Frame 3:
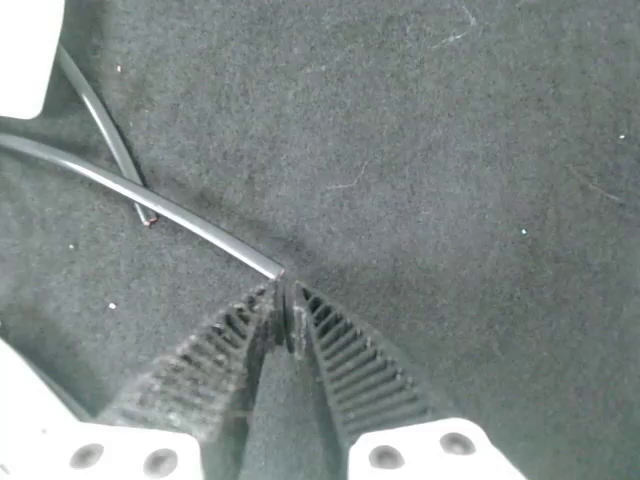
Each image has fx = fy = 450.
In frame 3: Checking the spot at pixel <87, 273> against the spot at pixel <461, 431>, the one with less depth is the spot at pixel <461, 431>.
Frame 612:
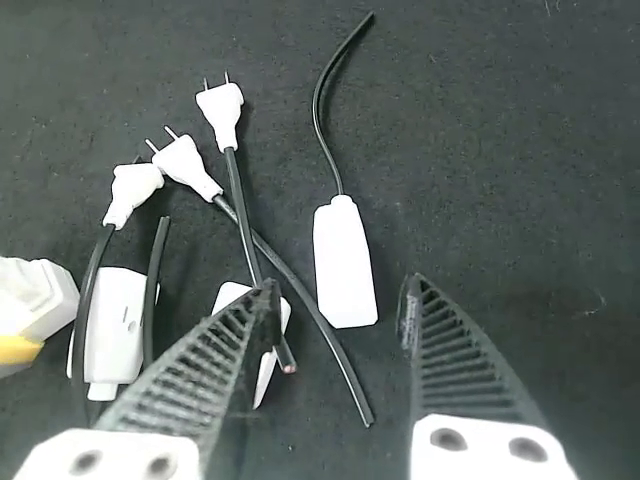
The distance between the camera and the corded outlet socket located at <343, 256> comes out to 184mm.
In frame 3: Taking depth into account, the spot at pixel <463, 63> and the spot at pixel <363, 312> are 83mm apart.
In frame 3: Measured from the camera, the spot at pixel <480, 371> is 135mm away.
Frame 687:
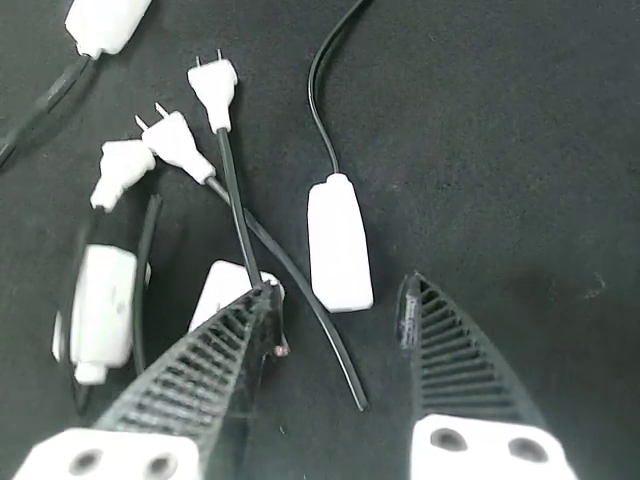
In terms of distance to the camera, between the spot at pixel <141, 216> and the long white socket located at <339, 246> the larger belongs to the spot at pixel <141, 216>.
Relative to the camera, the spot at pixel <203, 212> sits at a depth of 221mm.
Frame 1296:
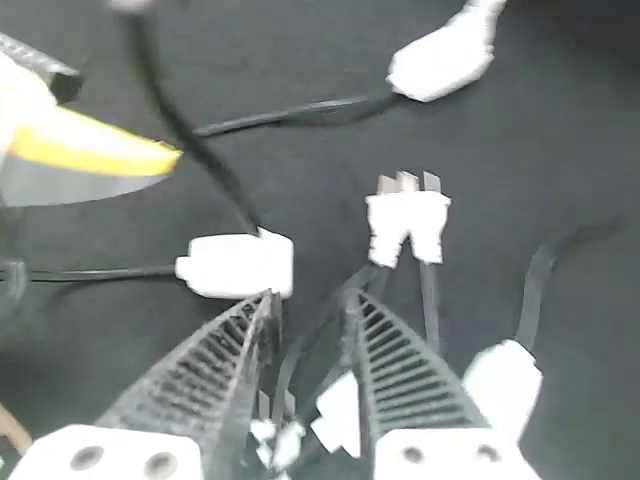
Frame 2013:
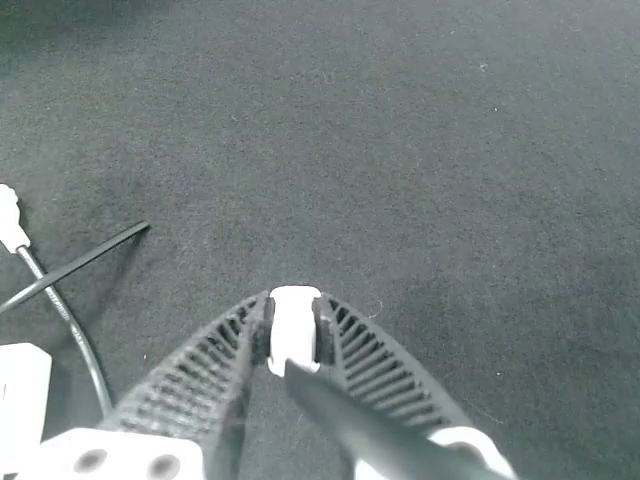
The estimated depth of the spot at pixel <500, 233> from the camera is 218mm.
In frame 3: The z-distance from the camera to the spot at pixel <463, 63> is 141mm.
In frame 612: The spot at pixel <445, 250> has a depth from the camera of 200mm.
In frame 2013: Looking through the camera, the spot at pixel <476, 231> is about 219mm away.
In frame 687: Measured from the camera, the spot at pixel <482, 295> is 184mm away.
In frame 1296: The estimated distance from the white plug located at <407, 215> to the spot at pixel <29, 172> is 181mm.
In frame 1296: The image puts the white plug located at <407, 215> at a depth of 251mm.
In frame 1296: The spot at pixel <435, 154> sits 270mm from the camera.
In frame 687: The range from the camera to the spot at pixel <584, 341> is 172mm.
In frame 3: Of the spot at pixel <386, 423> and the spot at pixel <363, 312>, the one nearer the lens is the spot at pixel <386, 423>.
